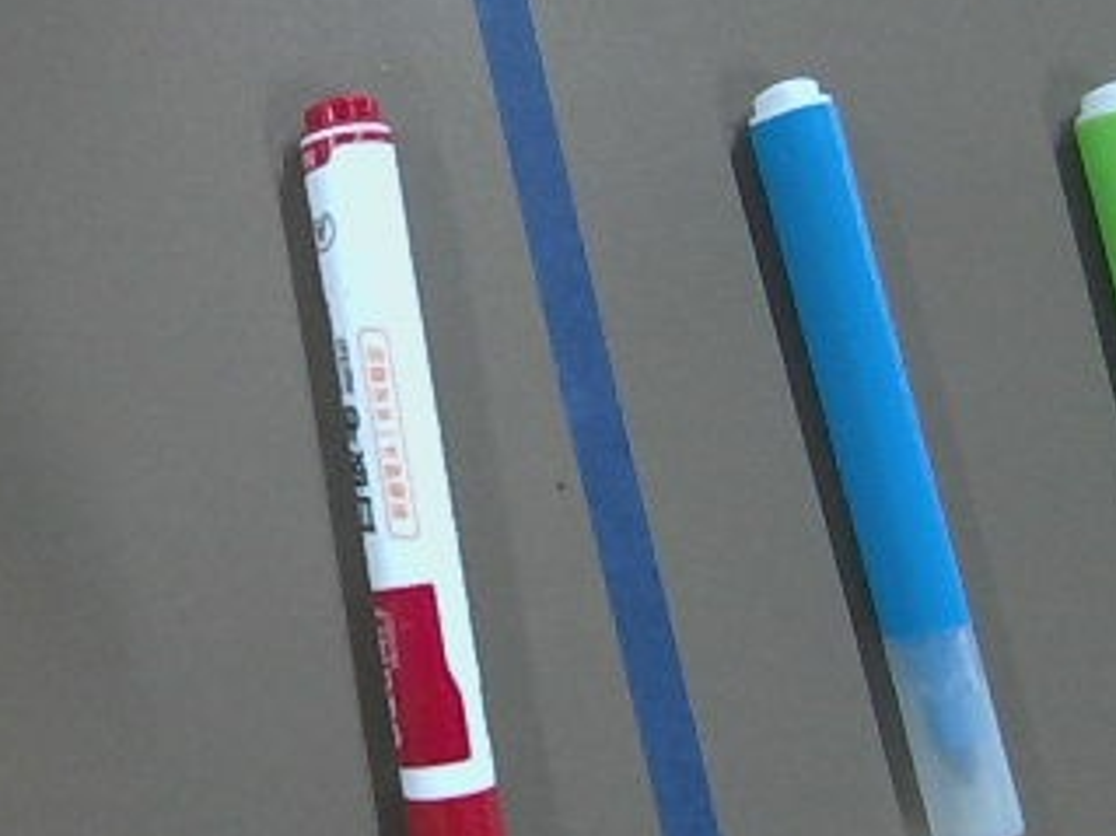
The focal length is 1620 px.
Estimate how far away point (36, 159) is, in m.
0.269
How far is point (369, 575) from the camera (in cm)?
27.0
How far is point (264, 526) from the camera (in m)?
0.268
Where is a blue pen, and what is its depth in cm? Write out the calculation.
Location: (799, 145)
Opposite edges: (842, 475), (926, 453)
Size in pixels = √((926 - 842)² + (475 - 453)²) = 87 px
True size ≈ 1.5 cm
Depth = focal length × true size / size in pixels = 1620 × 1.5 / 87 = 27.9 cm
